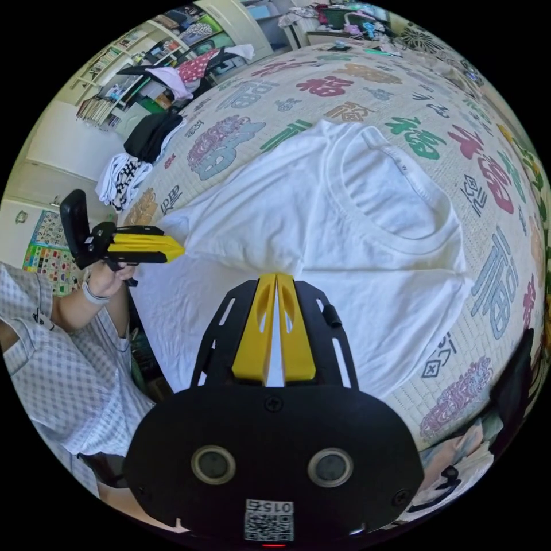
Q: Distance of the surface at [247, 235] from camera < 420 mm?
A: Yes
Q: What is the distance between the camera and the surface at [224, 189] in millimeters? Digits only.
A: 214
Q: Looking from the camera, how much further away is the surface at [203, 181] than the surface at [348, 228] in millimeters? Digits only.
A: 84
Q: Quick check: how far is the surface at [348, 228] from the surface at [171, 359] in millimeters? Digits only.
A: 373
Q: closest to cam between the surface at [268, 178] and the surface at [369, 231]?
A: surface at [369, 231]
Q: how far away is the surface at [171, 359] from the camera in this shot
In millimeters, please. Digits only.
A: 257
